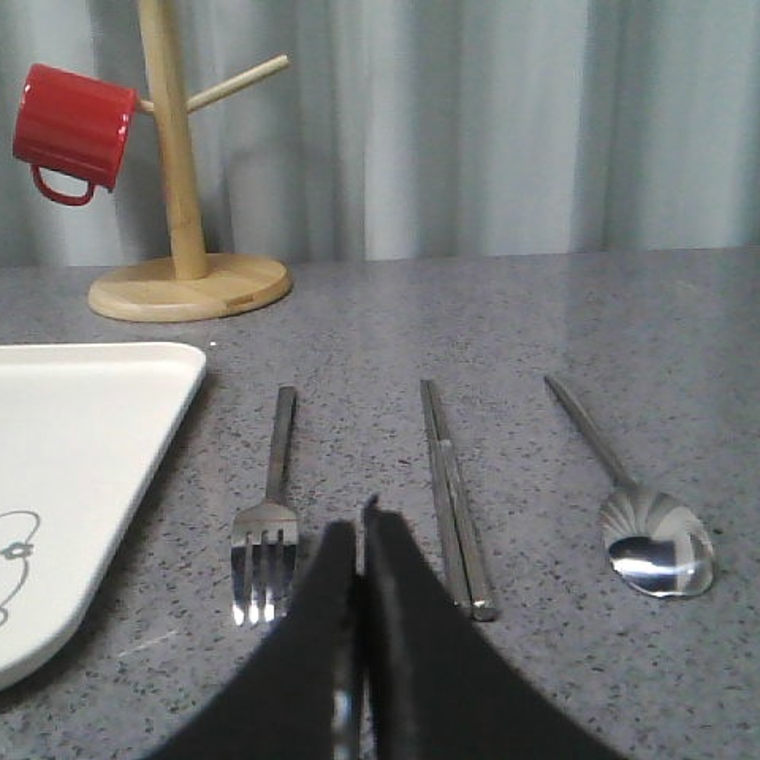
the slim shiny utensil at <657, 542> sideways correction (cm; positive means left) = -10
depth reading for the slim shiny utensil at <657, 542> (cm) = 27
